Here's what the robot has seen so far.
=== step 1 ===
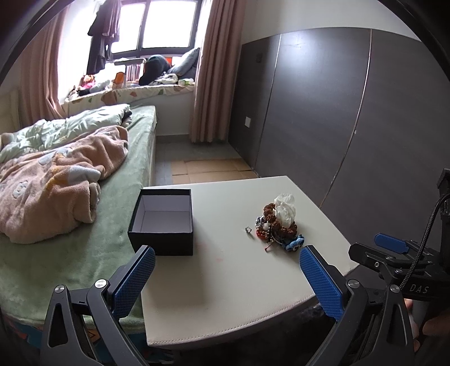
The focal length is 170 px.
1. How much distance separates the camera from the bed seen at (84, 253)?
228 millimeters from the camera.
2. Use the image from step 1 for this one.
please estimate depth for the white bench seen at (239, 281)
Roughly 250 millimeters from the viewpoint.
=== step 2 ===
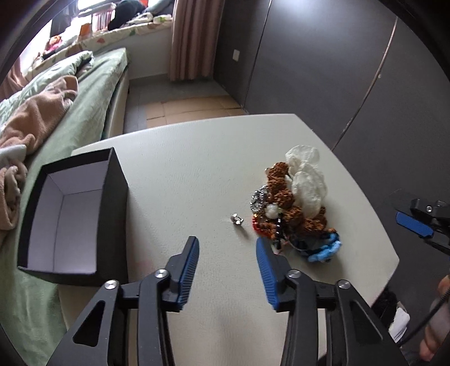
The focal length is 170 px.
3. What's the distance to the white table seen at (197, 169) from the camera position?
That's 206 millimeters.
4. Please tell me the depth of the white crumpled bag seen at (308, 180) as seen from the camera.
Approximately 161 millimeters.
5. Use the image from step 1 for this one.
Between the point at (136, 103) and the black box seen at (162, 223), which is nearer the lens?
Should be the black box seen at (162, 223).
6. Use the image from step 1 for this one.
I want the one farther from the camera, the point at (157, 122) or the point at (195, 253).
Looks like the point at (157, 122).
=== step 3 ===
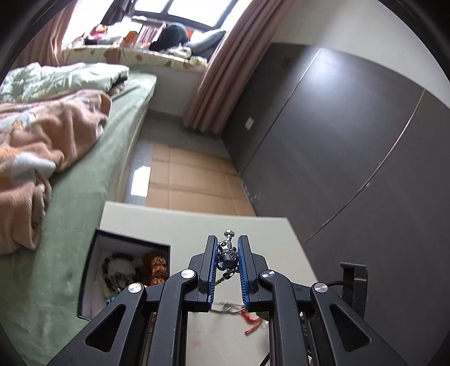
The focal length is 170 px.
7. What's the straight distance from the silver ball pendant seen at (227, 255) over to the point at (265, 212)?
Close to 973 millimeters.
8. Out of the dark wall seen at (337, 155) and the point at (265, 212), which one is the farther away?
I think the point at (265, 212).
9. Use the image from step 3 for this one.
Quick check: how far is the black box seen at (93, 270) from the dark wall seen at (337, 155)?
roughly 879 millimeters
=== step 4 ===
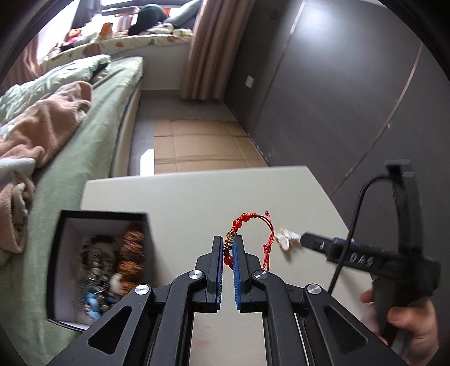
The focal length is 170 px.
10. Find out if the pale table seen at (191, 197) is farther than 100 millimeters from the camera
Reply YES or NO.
YES
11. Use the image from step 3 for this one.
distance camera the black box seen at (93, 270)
Maybe 154 millimeters.
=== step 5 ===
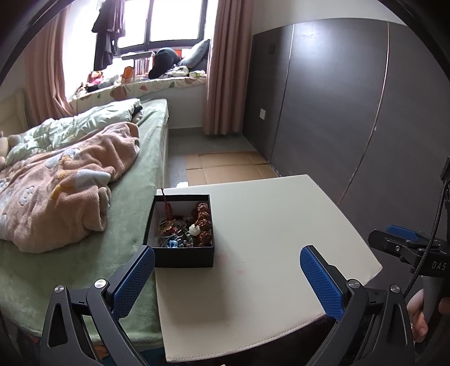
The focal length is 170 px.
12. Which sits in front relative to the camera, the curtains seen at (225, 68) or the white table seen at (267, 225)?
The white table is closer.
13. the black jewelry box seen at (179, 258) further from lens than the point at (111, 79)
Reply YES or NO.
NO
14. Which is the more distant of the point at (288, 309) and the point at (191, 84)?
The point at (191, 84) is the more distant one.
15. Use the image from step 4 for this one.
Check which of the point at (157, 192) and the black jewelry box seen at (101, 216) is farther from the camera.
The point at (157, 192), I'd say.
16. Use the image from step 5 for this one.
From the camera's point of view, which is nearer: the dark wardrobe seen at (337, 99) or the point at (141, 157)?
Closer: the point at (141, 157)
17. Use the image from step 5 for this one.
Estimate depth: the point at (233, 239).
The depth is 310 millimeters.
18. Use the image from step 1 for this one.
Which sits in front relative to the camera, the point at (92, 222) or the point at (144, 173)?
The point at (92, 222) is the nearer one.
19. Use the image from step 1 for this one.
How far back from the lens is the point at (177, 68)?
1502 millimeters.
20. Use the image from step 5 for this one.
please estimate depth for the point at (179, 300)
213 millimeters.
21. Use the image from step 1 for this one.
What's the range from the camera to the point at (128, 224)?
That's 309 millimeters.
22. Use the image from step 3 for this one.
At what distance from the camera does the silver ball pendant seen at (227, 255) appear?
Estimated at 113 millimeters.
